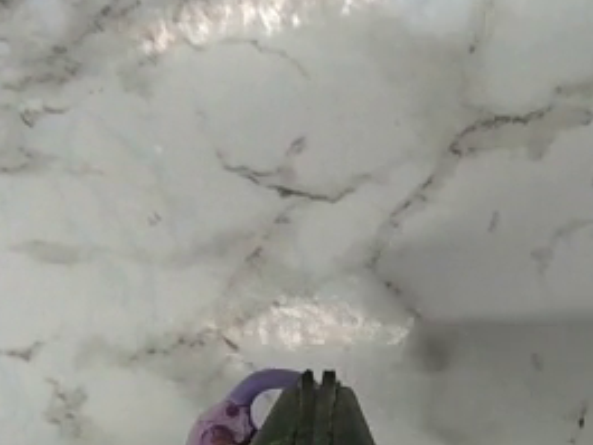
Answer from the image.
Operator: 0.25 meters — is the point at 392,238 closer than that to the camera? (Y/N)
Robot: Y.
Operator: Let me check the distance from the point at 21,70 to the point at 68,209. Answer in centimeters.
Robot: ~3.2 centimeters.
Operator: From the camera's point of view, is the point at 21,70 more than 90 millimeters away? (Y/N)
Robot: Y.
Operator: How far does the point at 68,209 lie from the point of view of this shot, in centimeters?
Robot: ~20.8 centimeters.
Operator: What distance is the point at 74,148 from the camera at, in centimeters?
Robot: ~20.3 centimeters.
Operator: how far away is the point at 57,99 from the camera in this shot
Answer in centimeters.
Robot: ~20.2 centimeters.
